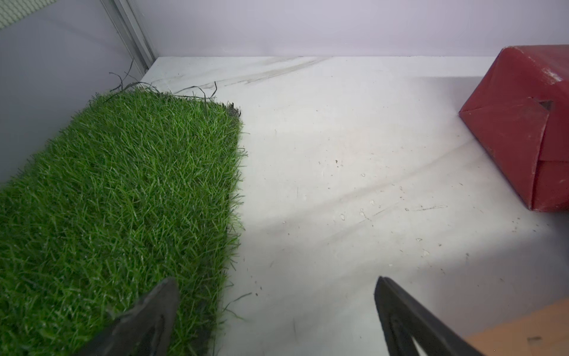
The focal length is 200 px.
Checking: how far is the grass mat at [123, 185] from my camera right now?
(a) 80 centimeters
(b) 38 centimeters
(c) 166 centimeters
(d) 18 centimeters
d
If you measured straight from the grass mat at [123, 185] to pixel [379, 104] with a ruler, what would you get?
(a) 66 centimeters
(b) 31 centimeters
b
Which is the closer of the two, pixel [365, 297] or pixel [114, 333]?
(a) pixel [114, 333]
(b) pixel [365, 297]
a
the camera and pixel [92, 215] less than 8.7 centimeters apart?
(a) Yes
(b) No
b
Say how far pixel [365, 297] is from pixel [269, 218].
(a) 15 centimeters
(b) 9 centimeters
b
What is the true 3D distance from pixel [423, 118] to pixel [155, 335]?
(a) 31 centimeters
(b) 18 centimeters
a
